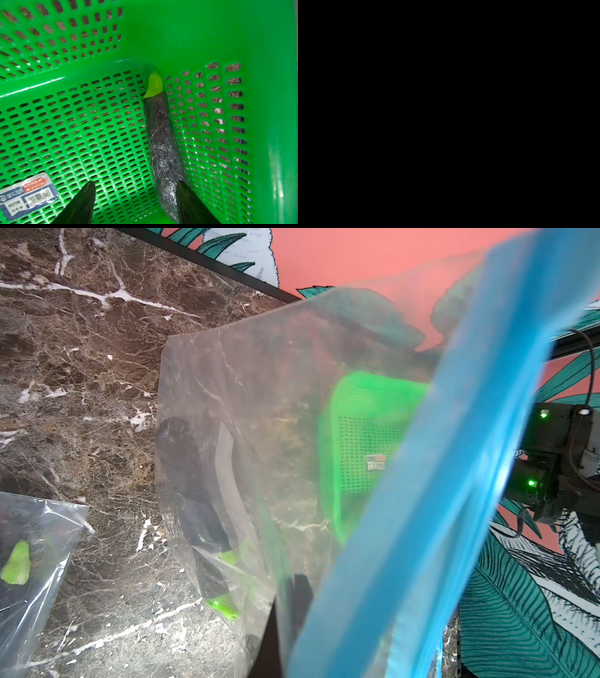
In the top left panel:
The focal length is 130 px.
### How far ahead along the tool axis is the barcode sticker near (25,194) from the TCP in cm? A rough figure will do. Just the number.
2

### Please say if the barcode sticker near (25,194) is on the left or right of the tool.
left

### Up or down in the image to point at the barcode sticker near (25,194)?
down

